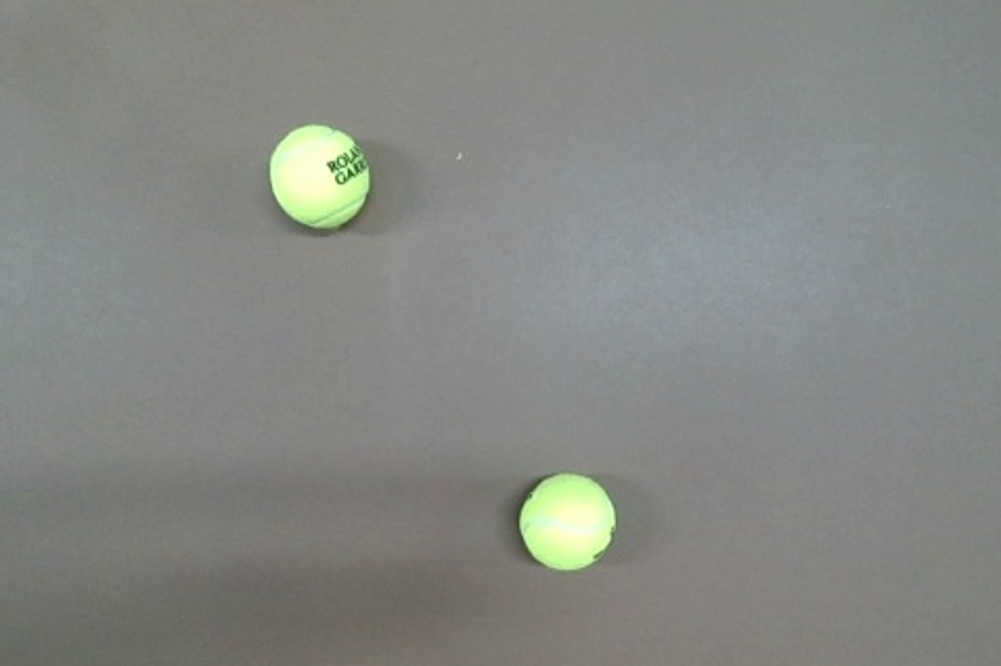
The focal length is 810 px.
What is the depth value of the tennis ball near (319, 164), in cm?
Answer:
53.8 centimeters
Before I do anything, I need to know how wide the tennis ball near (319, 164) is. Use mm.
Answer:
66 millimeters
